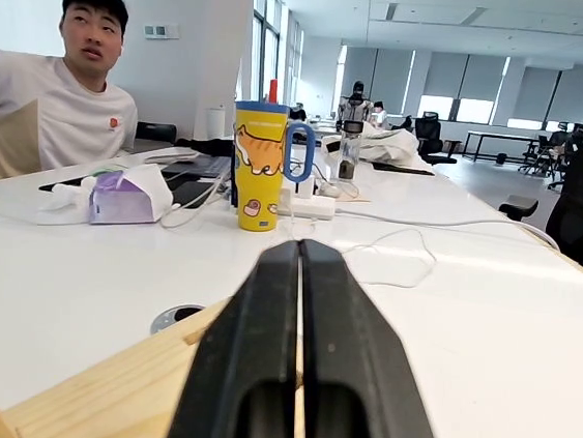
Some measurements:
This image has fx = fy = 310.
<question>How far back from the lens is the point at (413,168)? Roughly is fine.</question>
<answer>~139 cm</answer>
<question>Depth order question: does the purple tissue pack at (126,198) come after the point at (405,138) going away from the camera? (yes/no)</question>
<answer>no</answer>
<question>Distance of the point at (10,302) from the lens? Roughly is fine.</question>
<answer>~30 cm</answer>
